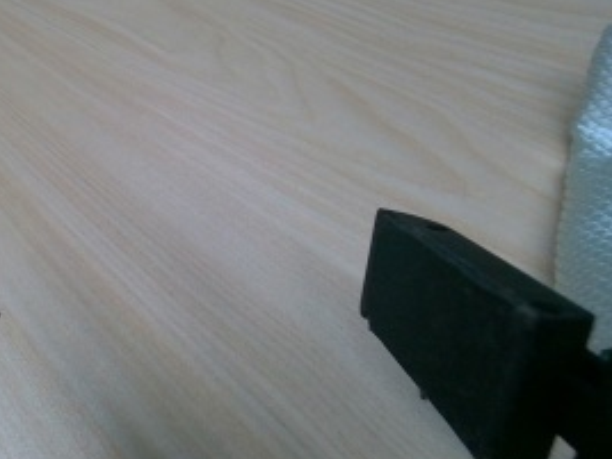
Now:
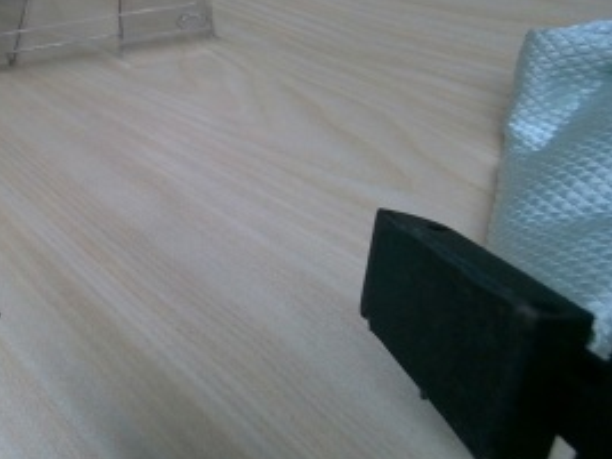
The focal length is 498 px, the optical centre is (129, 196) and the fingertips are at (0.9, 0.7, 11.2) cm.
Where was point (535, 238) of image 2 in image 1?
out of view
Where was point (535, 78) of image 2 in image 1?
[611, 78]
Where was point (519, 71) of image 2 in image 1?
[594, 70]
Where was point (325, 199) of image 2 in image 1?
[373, 201]
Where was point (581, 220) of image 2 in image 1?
out of view
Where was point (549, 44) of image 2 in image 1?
out of view
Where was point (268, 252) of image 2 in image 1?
[313, 255]
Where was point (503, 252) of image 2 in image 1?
[578, 266]
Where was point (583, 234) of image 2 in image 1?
out of view
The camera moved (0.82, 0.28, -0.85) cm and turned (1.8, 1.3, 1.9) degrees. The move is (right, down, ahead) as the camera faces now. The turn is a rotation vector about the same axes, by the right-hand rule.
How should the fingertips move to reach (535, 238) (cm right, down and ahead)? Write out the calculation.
Match in image 1: out of view, so can't triangulate
Depth ≈ 13.0 cm
Right of the camera = (x - centre x) * depth / focal length = (535 - 129) * 13.0 / 498 = 10.6 cm
Down from the camera = (y - centre y) * depth / focal length = (238 - 196) * 13.0 / 498 = 1.1 cm
From the fingertips = (right, down, depth) - fingertips = (10.6, 1.1, 13.0) - (0.9, 0.7, 11.2) = (9.7, 0.4, 1.8) cm
Is that point where the fingertips would close? no
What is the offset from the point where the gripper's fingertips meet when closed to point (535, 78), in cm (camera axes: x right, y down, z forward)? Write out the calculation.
Match in image 1: (611, 78)
Lens distortion: small
Corrected for the turn = (611, 78) rotated by (-1.8, -1.3, -1.9) degrees = (582, 81)
Parallax in x = 582 - 535 = 47 px
Pixels from centre = 582 - 129 = 453 px
Depth = (focal length * move right - pixels from centre * move ahead) / parallax = (498 * 0.82 - 453 * (-0.85)) / 47 = (408.36 - (-385.05)) / 47 = 793.41 / 47 = 16.9 cm
Right of the camera = (x - centre x) * depth / focal length = (535 - 129) * 16.9 / 498 = 13.8 cm
Down from the camera = (y - centre y) * depth / focal length = (78 - 196) * 16.9 / 498 = -4.0 cm
From the fingertips = (right, down, depth) - fingertips = (13.8, -4.0, 16.9) - (0.9, 0.7, 11.2) = (12.9, -4.7, 5.7) cm
Is that point where the fingertips would close? no
